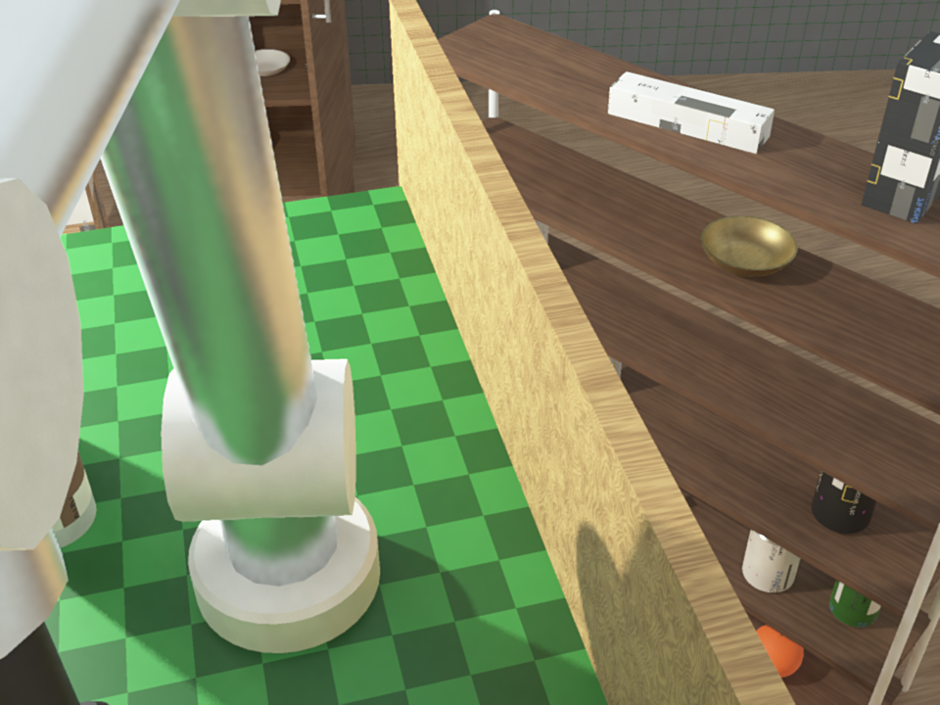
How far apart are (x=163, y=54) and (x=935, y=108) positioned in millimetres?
942

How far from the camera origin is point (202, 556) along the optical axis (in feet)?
2.163

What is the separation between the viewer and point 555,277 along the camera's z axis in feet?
2.088

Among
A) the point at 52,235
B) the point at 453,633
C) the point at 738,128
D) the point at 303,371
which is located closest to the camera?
the point at 52,235

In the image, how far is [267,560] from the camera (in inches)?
24.76

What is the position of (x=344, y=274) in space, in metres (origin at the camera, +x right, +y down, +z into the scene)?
(-0.102, -0.063, 0.925)

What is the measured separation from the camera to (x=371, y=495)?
741mm

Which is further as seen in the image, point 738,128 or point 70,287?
point 738,128

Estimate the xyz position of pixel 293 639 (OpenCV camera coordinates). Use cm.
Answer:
(-9.9, 16.1, 63.9)

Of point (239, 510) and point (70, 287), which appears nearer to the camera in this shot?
point (70, 287)

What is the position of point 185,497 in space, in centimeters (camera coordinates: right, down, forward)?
(-14.4, 7.4, 57.9)

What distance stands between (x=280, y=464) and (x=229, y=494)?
3.2 cm

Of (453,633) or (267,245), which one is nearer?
(267,245)

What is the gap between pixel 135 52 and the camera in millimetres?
314

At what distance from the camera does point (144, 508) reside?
734 millimetres

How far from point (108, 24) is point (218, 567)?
1.355ft

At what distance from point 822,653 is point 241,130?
136.2cm

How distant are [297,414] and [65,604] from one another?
229mm

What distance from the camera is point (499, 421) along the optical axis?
2.555 feet

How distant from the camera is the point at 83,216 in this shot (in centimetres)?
215.8

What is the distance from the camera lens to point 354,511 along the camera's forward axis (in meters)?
0.685

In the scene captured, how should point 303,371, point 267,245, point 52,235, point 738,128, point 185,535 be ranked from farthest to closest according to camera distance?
point 738,128, point 185,535, point 303,371, point 267,245, point 52,235

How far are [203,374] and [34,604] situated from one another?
24.3cm
